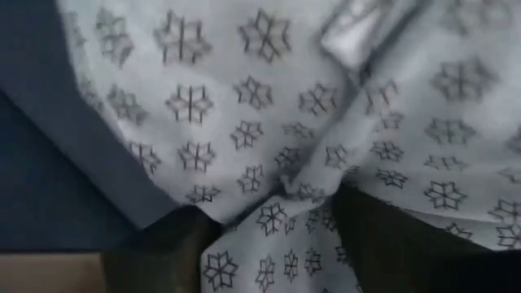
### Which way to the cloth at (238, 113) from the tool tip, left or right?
left

